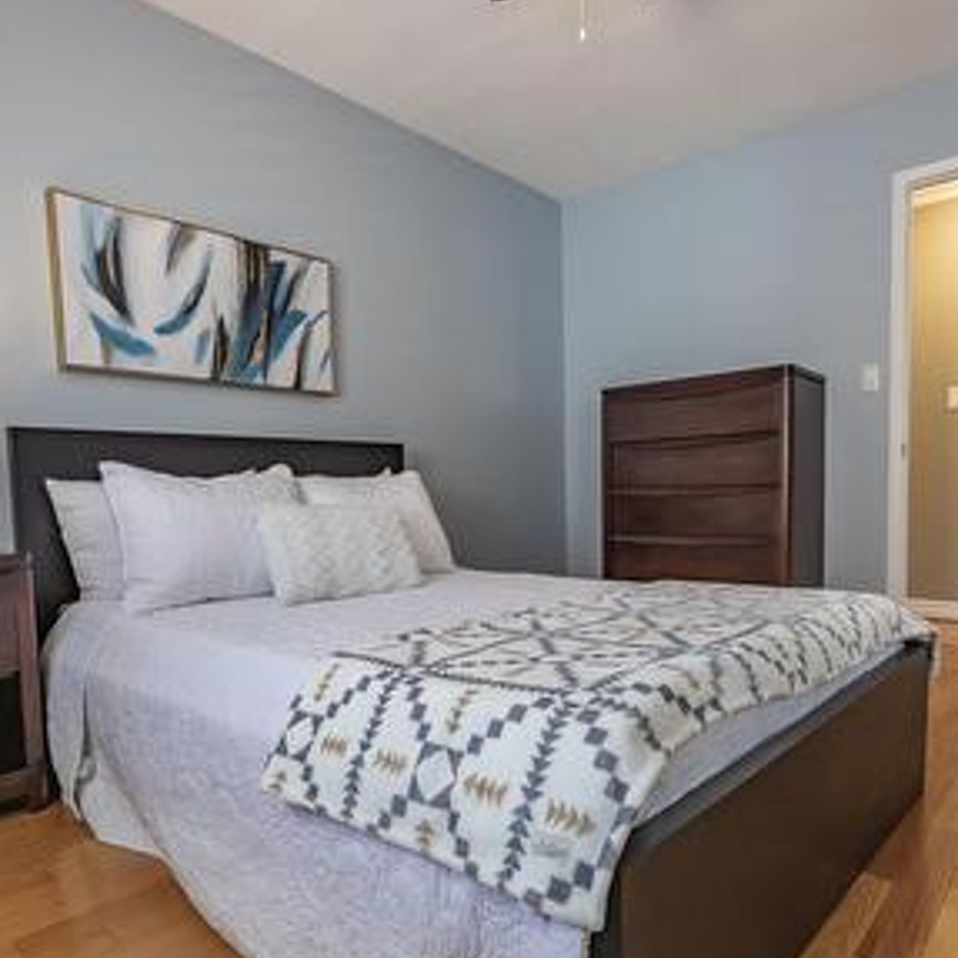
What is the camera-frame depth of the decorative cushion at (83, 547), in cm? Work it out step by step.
Edge pixels: (73, 480), (108, 600)
Physical size parallel to the image plane ≈ 36.1 cm
Size in pixels = √((108 - 73)² + (600 - 480)²) = 125 px
Focal length ≈ 750 px
Distance = focal length · physical size / size in pixels = 750 · 36.1 / 125 = 216.6 cm
